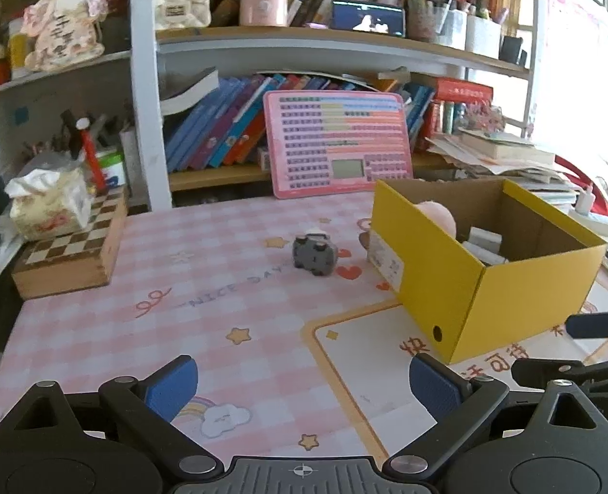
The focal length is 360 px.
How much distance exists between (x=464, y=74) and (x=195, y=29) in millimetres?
904

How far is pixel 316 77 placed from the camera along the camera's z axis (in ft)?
2.366

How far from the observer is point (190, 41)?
627mm

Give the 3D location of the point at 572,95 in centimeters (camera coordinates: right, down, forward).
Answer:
(123.7, -73.0, 121.7)

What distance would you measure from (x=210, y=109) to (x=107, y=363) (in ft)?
1.774

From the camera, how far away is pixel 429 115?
84.7cm

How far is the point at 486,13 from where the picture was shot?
0.650 m

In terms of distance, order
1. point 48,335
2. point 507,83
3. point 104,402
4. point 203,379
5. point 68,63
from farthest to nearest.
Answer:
point 507,83, point 68,63, point 48,335, point 203,379, point 104,402

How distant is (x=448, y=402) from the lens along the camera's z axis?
0.100 meters

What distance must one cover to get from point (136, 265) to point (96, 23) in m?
0.435

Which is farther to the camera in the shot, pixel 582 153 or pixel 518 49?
pixel 582 153

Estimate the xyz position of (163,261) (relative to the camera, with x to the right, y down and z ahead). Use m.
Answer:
(-0.205, 0.018, 0.498)

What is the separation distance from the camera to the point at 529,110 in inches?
32.35

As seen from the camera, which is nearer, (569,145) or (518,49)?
(518,49)

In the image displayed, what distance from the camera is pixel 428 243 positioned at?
357mm

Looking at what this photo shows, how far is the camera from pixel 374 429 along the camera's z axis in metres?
0.272

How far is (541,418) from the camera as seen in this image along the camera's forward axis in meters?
0.064

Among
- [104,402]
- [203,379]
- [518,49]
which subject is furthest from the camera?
[518,49]

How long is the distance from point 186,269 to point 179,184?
0.872 feet

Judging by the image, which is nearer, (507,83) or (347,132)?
(347,132)

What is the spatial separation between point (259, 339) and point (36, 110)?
860 mm

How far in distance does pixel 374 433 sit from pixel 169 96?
0.641 m

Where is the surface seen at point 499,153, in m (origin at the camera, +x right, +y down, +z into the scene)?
(0.434, -0.215, 0.705)
